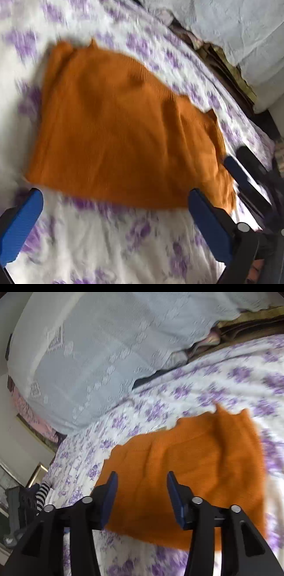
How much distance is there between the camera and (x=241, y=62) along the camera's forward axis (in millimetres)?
573

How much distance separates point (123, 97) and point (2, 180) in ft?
0.458

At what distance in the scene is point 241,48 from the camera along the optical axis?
51.1 cm

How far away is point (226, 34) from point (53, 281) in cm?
72.0

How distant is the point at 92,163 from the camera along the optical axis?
133 millimetres

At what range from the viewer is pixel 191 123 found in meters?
0.283

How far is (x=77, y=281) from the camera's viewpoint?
86 millimetres

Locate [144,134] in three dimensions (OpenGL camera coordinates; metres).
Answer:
(0.003, 0.007, -0.181)

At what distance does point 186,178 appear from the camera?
19.6cm

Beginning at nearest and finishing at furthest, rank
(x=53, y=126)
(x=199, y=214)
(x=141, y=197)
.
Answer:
(x=199, y=214) → (x=53, y=126) → (x=141, y=197)

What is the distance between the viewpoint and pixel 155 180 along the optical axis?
0.557 ft

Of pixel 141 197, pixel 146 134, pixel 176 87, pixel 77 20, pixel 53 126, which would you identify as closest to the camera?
pixel 53 126

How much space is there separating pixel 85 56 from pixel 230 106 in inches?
18.19

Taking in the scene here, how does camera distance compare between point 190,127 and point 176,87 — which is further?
point 176,87

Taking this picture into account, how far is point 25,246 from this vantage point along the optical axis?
7.8 cm

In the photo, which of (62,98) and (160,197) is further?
(160,197)

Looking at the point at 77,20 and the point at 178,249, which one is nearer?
the point at 178,249

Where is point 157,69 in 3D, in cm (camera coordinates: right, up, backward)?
(3.3, 13.7, -31.9)

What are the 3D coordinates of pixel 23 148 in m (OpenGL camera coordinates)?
(-0.085, -0.005, -0.107)

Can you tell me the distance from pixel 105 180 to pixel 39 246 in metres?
0.072

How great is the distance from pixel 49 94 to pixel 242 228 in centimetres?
16.4

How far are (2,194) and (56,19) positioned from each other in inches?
9.22

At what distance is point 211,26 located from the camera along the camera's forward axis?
47.5 centimetres
